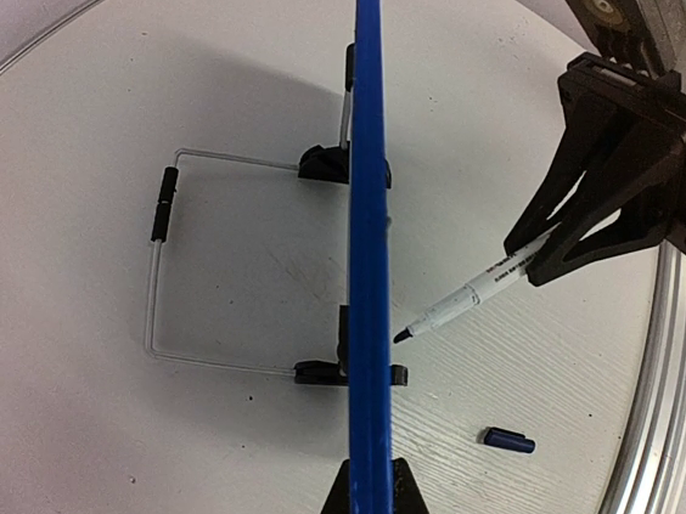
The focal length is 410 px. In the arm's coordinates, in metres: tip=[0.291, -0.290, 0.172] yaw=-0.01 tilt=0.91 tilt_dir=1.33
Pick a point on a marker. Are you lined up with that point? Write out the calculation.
Marker: pixel (506, 272)
Going straight down, the gripper lands at: (304, 452)
Error right in the image ~ 0.059 m
Error up in the image ~ 0.071 m
Image right, in the arm's axes = (cos(yaw), sin(yaw)) = (cos(-0.01), sin(-0.01)) = (1.000, -0.010)
Image up, in the arm's axes = (-sin(yaw), cos(yaw)) = (0.010, 1.000)
Move = error right * image right + error up * image up = 0.059 * (1.000, -0.010) + 0.071 * (0.010, 1.000) = (0.060, 0.070) m
New position = tip + move = (0.291, -0.290) + (0.060, 0.070) = (0.351, -0.220) m
Distance to move = sqrt(0.060**2 + 0.070**2) = 0.092 m
Lined up (within 0.02 m)? 0.092 >= 0.02, so no
